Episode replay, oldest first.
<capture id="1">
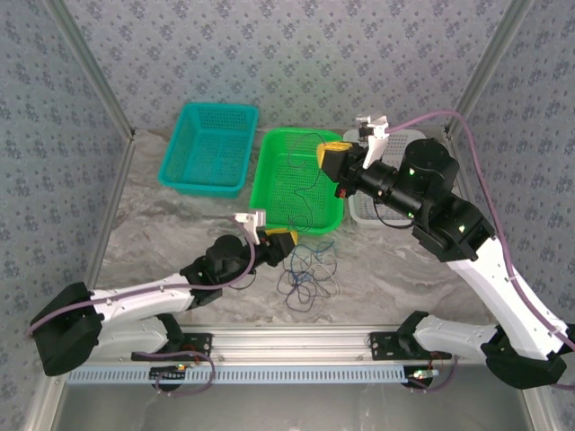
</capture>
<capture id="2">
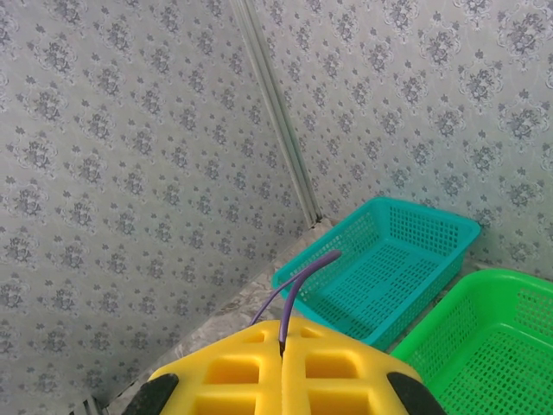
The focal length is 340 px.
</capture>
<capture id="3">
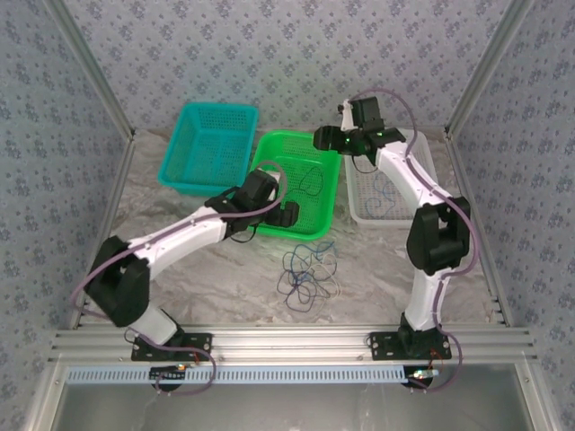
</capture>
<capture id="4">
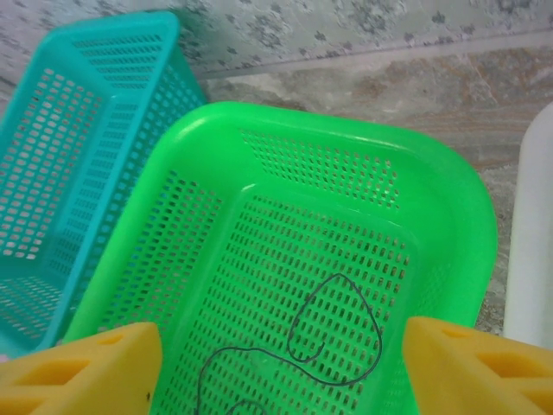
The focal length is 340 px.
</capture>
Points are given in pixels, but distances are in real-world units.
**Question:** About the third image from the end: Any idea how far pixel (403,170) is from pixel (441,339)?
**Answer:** Approximately 35.3 cm.

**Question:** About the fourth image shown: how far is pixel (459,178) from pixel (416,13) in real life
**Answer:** Approximately 20.6 cm.

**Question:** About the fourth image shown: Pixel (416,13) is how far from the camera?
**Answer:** Approximately 30.5 cm.

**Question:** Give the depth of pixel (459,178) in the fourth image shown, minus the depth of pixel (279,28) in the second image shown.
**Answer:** -57.5 cm.

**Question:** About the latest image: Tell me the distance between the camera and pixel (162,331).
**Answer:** Approximately 32.5 cm.

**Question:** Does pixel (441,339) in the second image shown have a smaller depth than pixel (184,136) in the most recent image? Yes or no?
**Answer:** No.

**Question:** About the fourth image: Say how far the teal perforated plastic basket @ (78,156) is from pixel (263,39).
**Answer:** Approximately 31.8 cm.

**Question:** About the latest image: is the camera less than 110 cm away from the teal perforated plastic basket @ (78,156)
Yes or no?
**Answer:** Yes.

